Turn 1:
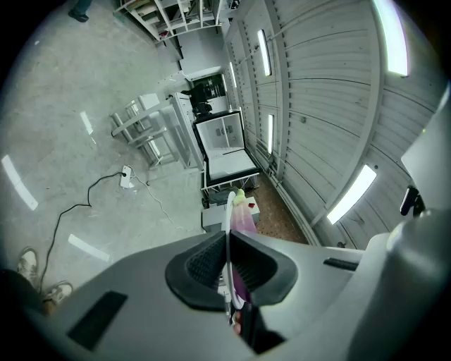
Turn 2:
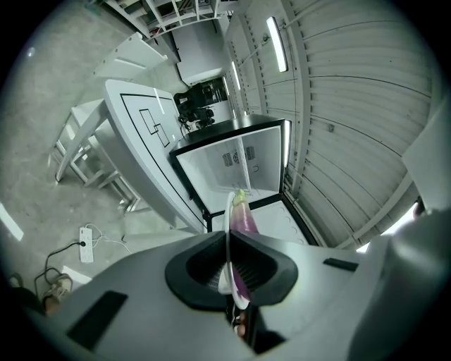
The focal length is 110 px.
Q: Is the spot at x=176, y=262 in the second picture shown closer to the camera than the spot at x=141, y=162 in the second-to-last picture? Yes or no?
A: Yes
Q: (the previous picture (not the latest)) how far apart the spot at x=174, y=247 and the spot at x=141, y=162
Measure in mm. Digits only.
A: 1331
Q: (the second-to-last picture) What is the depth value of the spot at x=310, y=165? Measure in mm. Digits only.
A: 1657
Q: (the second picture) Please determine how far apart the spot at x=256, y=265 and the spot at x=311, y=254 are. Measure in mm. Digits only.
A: 41
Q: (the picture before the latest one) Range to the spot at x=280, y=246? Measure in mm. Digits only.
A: 66
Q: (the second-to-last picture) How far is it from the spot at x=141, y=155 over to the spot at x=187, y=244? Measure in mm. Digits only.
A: 1363
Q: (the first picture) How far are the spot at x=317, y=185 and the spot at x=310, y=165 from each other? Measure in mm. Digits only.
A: 391
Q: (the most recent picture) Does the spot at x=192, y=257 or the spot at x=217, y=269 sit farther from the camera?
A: spot at x=217, y=269
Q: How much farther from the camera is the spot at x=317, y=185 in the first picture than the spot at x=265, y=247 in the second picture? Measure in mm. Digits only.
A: 1545
